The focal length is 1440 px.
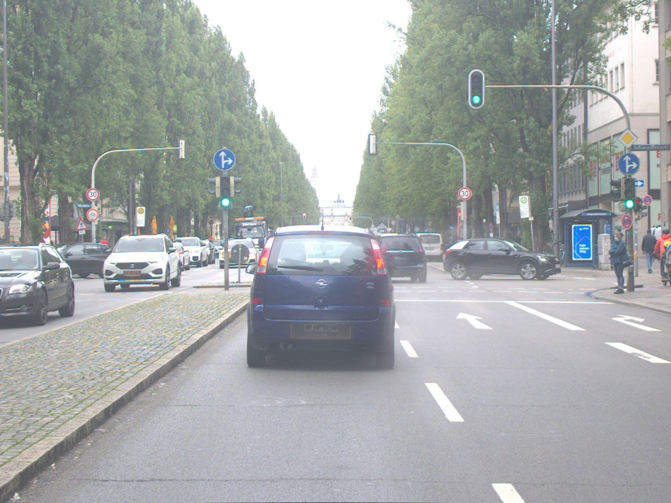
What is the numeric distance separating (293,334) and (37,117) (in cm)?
5999

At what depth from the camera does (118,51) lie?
76.3 metres

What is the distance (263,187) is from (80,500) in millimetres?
31745

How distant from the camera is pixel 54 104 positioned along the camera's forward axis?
2934 inches

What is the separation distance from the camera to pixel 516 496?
27.4ft

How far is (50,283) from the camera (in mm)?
24533

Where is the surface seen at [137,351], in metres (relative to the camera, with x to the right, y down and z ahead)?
(-2.30, 1.16, 16.64)

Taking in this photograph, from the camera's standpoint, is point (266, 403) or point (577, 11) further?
point (577, 11)

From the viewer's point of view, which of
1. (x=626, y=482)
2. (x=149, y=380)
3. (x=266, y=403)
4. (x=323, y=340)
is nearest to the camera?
(x=626, y=482)

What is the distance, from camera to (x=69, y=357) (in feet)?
52.2

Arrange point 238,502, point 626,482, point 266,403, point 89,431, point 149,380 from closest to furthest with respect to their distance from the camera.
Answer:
point 238,502, point 626,482, point 89,431, point 266,403, point 149,380

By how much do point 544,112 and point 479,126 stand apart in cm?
499

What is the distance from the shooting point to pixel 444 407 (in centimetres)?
1269

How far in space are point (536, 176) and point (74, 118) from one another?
80.9 feet

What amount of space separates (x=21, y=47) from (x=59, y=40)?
2.12 metres

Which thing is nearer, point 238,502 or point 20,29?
point 238,502

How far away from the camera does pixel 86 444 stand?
9.91 meters

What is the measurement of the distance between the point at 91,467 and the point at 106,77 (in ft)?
227

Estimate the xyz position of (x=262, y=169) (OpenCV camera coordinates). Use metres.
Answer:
(-2.01, -2.25, 39.56)

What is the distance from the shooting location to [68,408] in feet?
36.4

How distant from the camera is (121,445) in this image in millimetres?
10179

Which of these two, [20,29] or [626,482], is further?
[20,29]

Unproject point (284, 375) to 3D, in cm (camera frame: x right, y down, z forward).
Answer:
(-54, 132, 1541)
